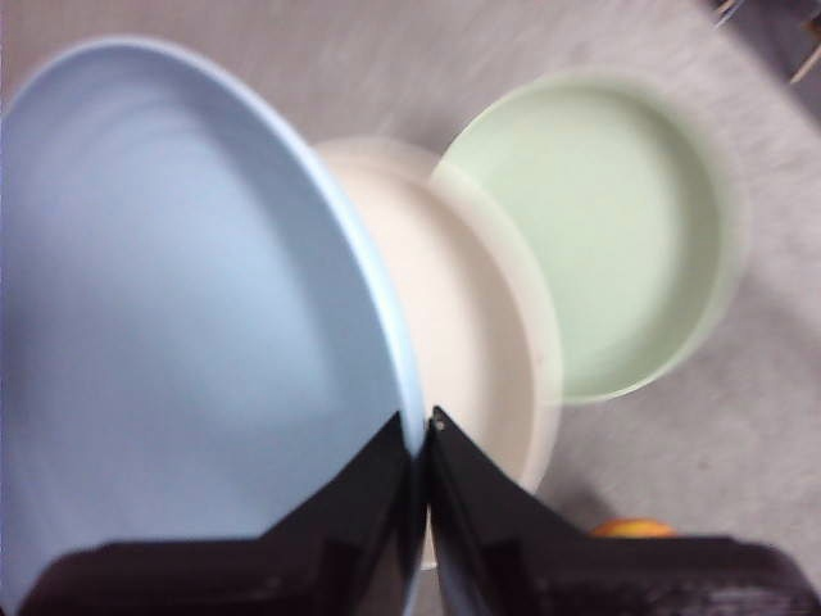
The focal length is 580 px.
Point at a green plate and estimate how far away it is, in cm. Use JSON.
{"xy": [611, 186], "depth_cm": 36.0}
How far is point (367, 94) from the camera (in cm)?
50.3
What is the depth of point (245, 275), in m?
0.15
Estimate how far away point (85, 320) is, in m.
0.18
